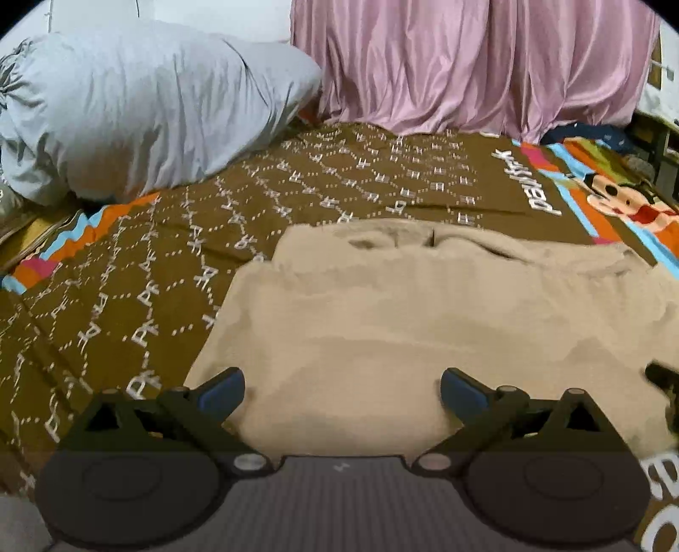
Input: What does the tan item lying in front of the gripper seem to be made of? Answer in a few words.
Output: Soft fabric
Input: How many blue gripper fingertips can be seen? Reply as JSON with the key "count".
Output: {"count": 2}
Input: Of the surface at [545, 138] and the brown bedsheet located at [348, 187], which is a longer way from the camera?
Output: The surface at [545, 138] is the farther one.
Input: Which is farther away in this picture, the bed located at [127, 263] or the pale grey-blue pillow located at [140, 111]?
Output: The pale grey-blue pillow is farther.
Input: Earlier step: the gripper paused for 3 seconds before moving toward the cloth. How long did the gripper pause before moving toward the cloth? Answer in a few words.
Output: 3 seconds
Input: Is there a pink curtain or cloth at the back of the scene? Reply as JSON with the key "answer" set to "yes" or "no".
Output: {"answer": "yes"}
